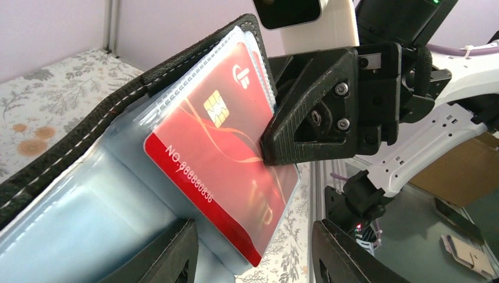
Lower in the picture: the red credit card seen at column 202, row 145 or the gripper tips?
the gripper tips
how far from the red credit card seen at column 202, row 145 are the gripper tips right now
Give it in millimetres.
39
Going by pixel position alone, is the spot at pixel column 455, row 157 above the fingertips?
yes
